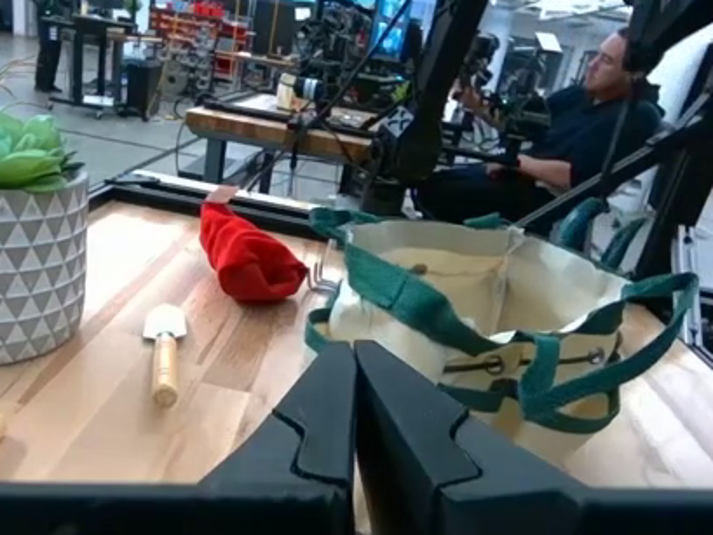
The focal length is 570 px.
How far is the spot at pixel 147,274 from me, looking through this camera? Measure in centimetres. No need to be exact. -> 55 centimetres
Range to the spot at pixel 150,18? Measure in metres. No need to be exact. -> 4.18 metres
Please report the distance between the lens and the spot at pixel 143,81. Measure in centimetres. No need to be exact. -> 426 centimetres
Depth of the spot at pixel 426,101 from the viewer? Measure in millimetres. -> 664 millimetres
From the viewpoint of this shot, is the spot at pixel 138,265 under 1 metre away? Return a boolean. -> true
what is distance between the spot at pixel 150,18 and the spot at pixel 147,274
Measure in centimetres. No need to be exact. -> 431 centimetres
